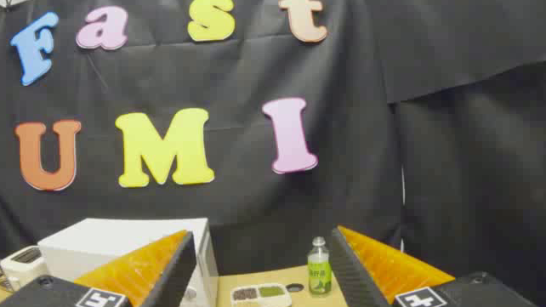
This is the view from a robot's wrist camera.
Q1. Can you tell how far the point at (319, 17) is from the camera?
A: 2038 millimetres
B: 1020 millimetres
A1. B: 1020 millimetres

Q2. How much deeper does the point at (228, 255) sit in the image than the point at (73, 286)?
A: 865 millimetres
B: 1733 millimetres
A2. A: 865 millimetres

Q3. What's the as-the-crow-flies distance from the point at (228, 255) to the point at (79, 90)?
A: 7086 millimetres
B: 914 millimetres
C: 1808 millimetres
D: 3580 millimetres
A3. B: 914 millimetres

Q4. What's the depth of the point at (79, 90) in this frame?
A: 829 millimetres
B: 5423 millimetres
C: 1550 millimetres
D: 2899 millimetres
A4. A: 829 millimetres

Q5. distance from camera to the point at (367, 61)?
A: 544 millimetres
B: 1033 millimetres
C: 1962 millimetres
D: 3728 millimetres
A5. B: 1033 millimetres

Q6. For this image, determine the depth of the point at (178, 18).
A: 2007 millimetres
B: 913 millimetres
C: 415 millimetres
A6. B: 913 millimetres

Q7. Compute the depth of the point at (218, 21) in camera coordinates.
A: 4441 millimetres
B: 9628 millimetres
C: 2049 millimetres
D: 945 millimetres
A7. D: 945 millimetres

